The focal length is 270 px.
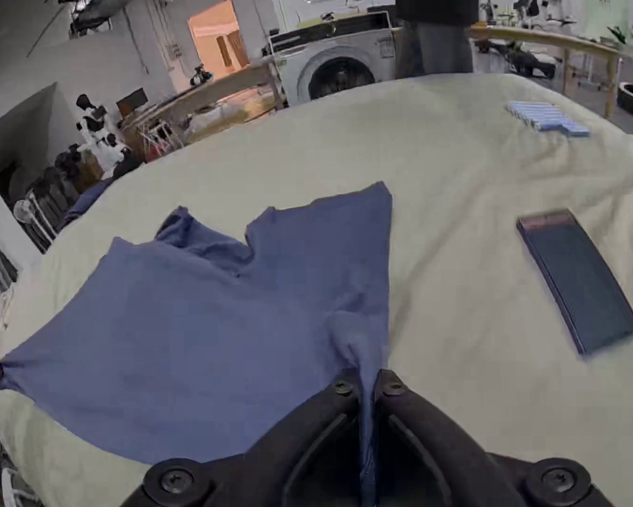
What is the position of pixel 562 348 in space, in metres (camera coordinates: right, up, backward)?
(0.189, -0.077, -0.140)

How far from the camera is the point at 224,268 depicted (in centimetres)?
30.0

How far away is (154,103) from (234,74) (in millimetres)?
5441

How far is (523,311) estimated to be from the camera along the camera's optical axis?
174mm

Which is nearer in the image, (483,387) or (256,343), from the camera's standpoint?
(483,387)

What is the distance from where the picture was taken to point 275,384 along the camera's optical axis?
165 millimetres

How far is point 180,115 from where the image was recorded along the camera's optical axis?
4.929 feet

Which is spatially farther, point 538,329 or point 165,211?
point 165,211

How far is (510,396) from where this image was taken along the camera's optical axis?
0.457 feet

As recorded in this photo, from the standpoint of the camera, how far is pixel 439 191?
0.307 metres

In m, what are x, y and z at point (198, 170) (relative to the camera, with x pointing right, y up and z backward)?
(-0.311, 0.210, -0.642)

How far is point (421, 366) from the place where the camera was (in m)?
0.183

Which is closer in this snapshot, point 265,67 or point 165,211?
point 165,211

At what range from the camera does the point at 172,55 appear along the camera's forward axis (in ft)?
14.354

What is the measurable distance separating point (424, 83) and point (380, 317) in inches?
30.31

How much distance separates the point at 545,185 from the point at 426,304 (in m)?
0.243

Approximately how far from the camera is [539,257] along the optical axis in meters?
0.197

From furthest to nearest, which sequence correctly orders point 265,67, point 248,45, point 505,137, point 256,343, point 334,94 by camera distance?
point 248,45
point 265,67
point 334,94
point 505,137
point 256,343

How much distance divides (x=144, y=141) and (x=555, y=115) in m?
5.105

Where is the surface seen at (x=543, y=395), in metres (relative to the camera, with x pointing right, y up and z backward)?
(0.159, -0.106, -0.127)

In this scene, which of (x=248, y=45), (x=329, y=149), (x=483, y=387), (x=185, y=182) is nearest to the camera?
(x=483, y=387)

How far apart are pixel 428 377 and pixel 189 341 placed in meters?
0.228

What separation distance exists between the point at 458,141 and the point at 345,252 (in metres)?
0.295
